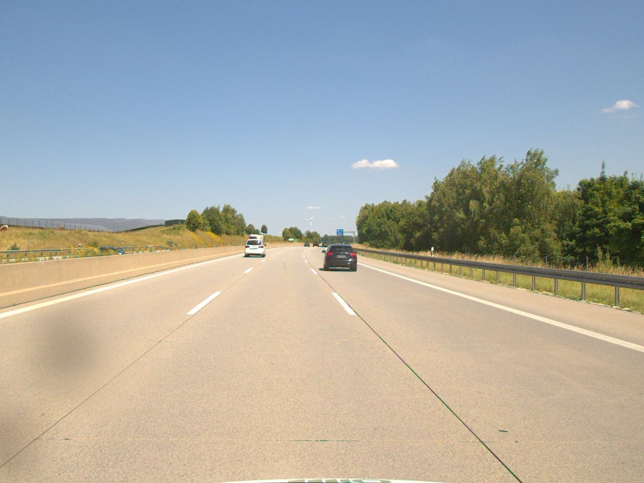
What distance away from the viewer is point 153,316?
42.8ft

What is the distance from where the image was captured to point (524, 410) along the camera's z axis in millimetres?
5939

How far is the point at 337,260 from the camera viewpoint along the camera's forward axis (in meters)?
33.7

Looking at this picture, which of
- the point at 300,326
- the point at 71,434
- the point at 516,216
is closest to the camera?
the point at 71,434

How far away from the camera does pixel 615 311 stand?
49.9 feet

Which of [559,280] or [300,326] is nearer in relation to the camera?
[300,326]

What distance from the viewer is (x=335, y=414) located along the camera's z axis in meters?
5.86

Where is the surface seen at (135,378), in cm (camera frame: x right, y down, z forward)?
(-206, 144, 712)

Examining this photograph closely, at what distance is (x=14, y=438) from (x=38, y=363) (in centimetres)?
312

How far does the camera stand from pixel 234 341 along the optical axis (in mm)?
9858

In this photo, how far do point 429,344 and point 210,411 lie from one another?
479 cm

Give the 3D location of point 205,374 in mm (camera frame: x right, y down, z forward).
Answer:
(-1337, 1453, 7430)

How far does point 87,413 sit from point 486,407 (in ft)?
12.0

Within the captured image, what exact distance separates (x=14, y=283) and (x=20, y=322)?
11.8 feet

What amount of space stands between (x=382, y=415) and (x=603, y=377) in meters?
3.26

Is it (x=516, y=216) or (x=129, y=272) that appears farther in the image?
(x=516, y=216)

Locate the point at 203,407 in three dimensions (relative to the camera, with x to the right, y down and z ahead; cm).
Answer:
(-109, 146, 597)

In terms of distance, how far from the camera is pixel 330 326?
1176 cm

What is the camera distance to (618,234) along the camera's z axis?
53.7m

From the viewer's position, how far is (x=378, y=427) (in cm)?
547

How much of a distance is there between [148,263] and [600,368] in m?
24.0

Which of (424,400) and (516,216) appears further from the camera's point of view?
(516,216)

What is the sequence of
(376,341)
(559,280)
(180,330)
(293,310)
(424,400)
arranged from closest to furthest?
(424,400) → (376,341) → (180,330) → (293,310) → (559,280)
